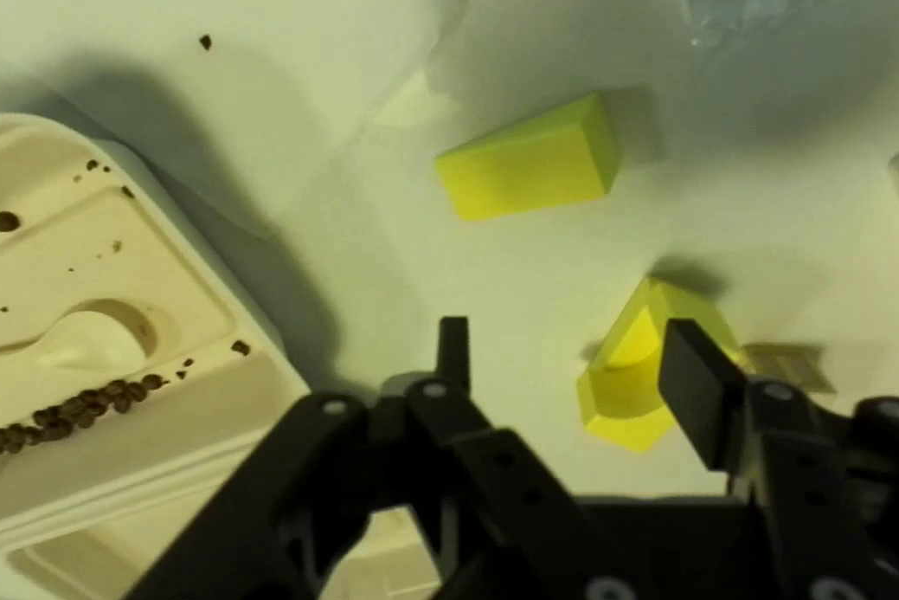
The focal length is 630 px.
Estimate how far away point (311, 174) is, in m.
0.245
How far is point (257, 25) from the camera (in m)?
0.215
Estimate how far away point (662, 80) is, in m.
0.219
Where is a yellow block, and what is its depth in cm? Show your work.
Position in the image: (542, 164)
Endpoints: (453, 200), (614, 139)
Span in the image = sqrt((614 - 453)**2 + (200 - 139)**2) = 172 px
True span ~ 6.1 cm
Distance from the camera = focal length * true span / span in the image = 630 * 6.1 / 172 = 22.3 cm
